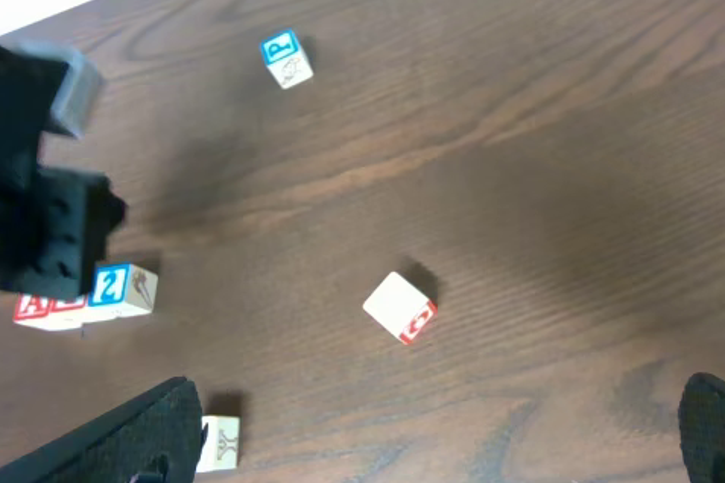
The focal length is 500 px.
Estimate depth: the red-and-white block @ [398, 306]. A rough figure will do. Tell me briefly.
The range from the camera to the red-and-white block @ [398, 306] is 30 centimetres.
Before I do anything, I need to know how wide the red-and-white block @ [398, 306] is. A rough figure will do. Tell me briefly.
The red-and-white block @ [398, 306] has a width of 4 centimetres.
